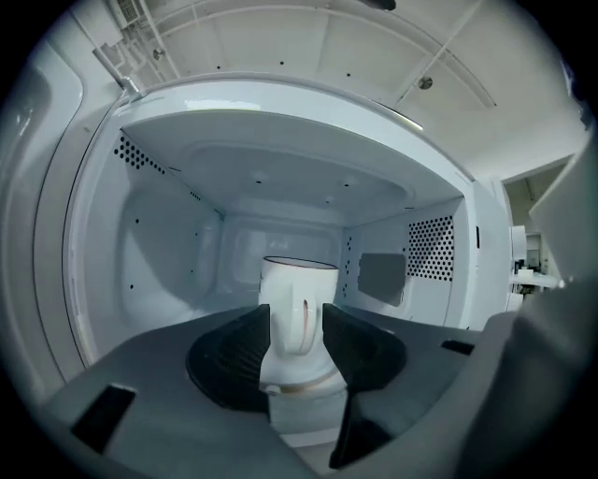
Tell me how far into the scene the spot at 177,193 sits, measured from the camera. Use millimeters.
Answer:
133 mm
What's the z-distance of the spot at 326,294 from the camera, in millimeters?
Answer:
106 mm
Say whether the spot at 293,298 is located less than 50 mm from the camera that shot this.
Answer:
Nope
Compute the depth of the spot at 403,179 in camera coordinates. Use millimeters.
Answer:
95 mm
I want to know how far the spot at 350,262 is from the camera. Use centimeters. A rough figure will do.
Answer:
29 cm
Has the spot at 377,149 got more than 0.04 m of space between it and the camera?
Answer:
Yep
